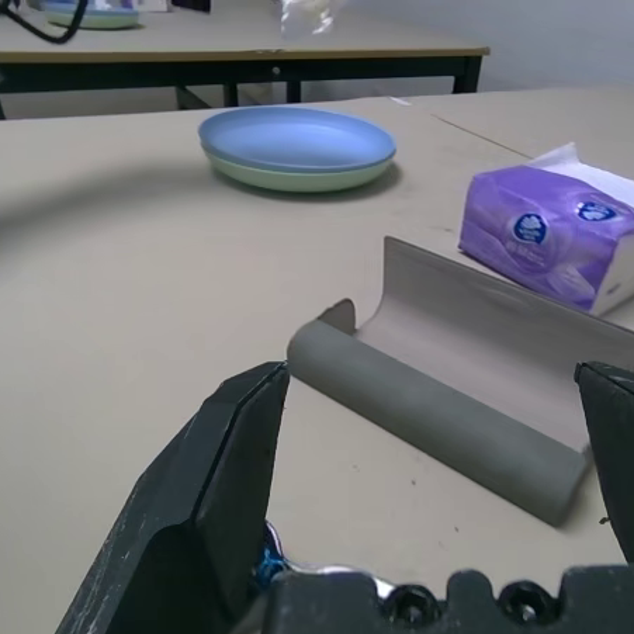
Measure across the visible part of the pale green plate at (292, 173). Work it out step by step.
True size ~ 14.6 cm
Opposite edges: (217, 171), (376, 177)
Apparent size = sqrt((376 - 217)**2 + (177 - 171)**2) = 159 px
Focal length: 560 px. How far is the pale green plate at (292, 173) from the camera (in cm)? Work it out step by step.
Depth = focal length * true size / apparent size = 560 * 14.6 / 159 = 51.4 cm
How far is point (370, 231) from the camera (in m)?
0.45
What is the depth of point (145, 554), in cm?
7.2
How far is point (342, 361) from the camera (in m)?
0.28
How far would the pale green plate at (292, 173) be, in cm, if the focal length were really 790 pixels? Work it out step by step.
Depth = focal length * true size / apparent size = 790 * 14.6 / 159 = 72.5 cm
